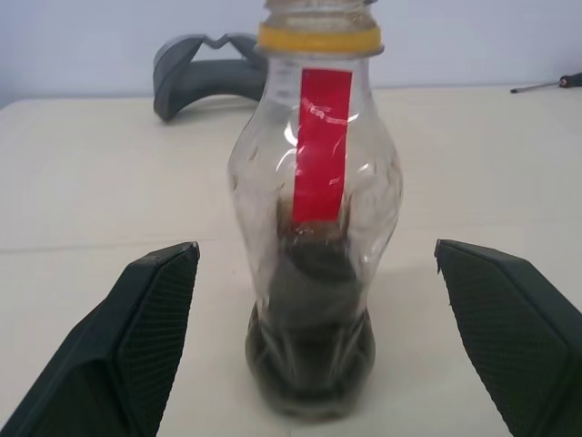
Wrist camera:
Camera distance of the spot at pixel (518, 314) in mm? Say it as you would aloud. sixty-seven millimetres
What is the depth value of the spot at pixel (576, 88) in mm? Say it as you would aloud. five hundred sixty-six millimetres
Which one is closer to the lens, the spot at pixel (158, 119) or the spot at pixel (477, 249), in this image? the spot at pixel (477, 249)
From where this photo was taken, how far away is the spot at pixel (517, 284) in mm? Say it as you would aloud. sixty-eight millimetres
